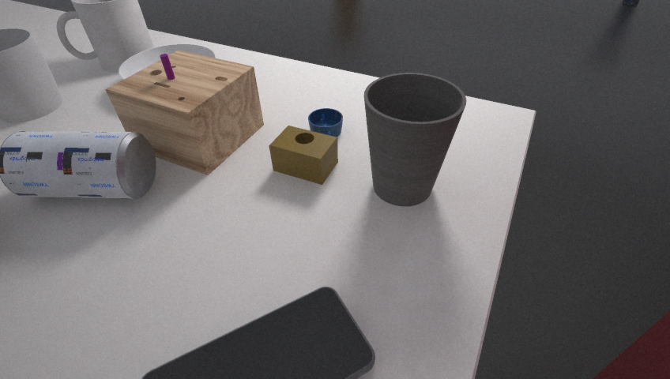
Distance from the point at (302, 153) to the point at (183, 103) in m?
0.127 m

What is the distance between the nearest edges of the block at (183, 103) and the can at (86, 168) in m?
0.014 m

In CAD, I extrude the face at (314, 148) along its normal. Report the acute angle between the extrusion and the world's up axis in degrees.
0 degrees

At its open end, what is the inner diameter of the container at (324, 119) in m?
0.040 m

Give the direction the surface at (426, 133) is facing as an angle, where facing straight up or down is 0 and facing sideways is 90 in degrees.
83 degrees

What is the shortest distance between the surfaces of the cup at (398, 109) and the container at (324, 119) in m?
0.076 m

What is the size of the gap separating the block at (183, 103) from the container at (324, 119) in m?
0.060 m

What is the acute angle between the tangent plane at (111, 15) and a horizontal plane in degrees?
90 degrees

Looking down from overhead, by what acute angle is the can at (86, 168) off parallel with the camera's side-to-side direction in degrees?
2 degrees

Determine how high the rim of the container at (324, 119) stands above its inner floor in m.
0.015 m

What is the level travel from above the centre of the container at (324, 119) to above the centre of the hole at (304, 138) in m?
0.066 m

